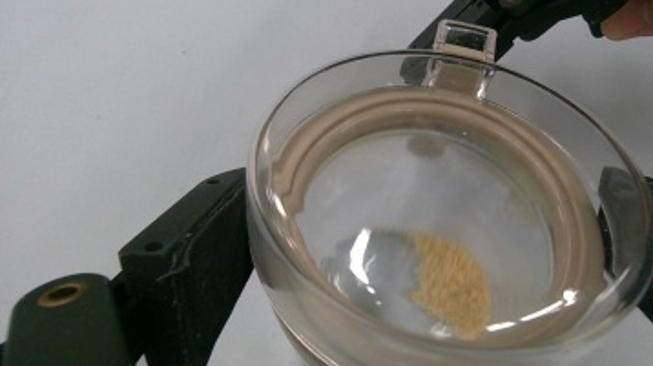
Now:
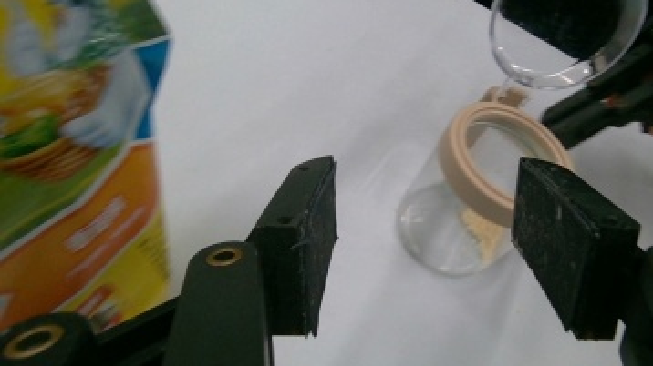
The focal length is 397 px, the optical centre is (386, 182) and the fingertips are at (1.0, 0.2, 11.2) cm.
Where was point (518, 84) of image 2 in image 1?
[461, 47]
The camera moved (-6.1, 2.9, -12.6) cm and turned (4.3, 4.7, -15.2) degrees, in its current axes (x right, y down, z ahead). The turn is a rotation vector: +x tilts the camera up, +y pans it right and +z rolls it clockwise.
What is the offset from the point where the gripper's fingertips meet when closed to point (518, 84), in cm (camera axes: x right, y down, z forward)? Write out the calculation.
In image 1: (461, 47)
Lens distortion: small
With the camera's turn undone = (461, 47) rotated by (-4.3, -4.7, 15.2) degrees = (455, 100)
Shift in x = 455 - 518 = -63 px
Pixels from centre = 455 - 386 = 69 px
Depth = (focal length × move right - pixels from centre × move ahead) / shift = (397 × (-6.1) - 69 × (-12.6)) / (-63) = (-2421.7 - (-869.4)) / (-63) = -1552.3 / (-63) = 24.6 cm
Right of the camera = (x - centre x) × depth / focal length = (518 - 386) × 24.6 / 397 = 8.2 cm
Down from the camera = (y - centre y) × depth / focal length = (84 - 182) × 24.6 / 397 = -6.1 cm
From the fingertips = (right, down, depth) - fingertips = (8.2, -6.1, 24.6) - (1.0, 0.2, 11.2) = (7.2, -6.3, 13.4) cm
Between the fingers? no
